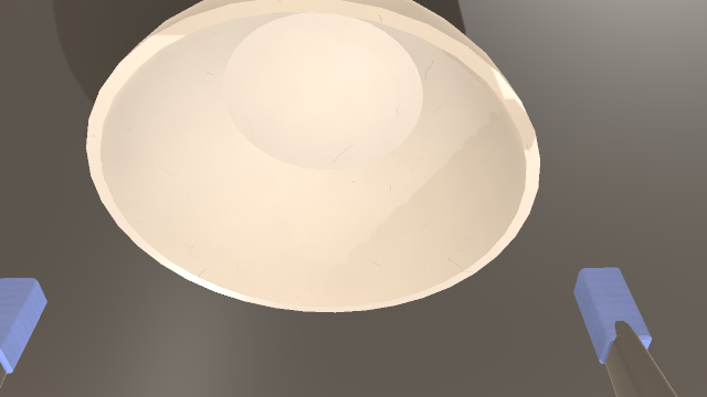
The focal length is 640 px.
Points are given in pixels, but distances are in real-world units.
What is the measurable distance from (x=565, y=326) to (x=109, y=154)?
200 millimetres

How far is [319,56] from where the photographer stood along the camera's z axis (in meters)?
0.165

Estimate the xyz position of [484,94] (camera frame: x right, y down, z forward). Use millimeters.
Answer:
(31, -25, 150)

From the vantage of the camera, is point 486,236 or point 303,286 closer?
point 486,236

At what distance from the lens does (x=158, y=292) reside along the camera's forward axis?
256 mm

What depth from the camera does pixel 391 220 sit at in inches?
7.55

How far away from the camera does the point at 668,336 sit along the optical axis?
0.272 m

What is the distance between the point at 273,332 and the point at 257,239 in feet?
0.320

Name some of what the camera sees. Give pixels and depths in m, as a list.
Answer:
- bowl (314, 151): 0.190 m

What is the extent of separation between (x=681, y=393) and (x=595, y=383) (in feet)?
0.146

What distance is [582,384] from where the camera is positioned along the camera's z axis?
0.307m

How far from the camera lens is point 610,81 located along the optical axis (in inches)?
6.82

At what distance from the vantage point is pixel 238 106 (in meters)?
0.177

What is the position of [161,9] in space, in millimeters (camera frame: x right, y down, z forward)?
(-48, -48, 160)

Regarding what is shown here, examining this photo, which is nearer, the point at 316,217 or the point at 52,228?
the point at 316,217

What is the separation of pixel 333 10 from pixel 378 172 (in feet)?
0.271

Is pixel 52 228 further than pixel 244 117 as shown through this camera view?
Yes

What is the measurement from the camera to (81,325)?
27.7 cm
